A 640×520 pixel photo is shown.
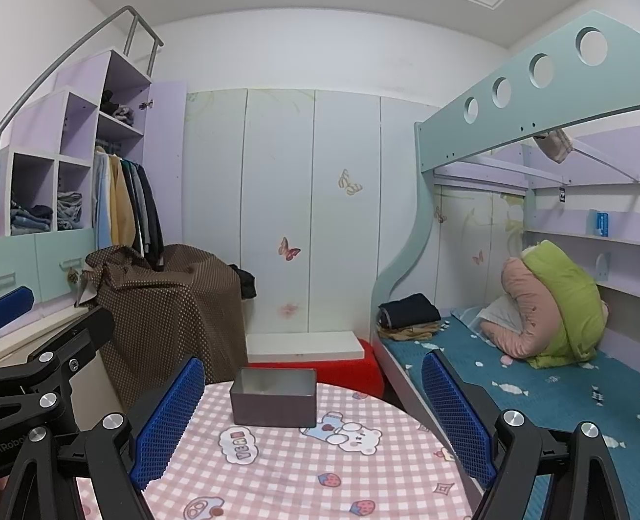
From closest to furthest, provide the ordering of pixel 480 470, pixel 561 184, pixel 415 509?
1. pixel 480 470
2. pixel 415 509
3. pixel 561 184

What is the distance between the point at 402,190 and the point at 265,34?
1.39 meters

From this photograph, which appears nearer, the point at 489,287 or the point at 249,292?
the point at 249,292

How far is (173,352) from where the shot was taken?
3.051 ft

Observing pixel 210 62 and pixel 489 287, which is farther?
pixel 489 287

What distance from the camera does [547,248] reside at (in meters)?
1.30

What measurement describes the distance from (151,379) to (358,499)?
98.0cm

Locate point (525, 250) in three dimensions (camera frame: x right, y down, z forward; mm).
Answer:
(1136, -69, 1391)

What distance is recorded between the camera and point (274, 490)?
0.31 m

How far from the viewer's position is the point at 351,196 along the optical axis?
174.3cm

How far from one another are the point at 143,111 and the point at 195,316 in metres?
1.38

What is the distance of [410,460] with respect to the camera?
363 millimetres

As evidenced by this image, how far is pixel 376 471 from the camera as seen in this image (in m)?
0.35

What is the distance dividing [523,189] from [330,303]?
1612mm

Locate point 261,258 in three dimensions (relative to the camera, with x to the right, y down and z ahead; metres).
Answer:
(-0.338, -0.011, 1.740)

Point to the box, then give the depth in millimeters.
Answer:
[274,405], 451 millimeters

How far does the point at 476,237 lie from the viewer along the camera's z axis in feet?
5.99

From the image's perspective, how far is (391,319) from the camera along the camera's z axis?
155.2 cm
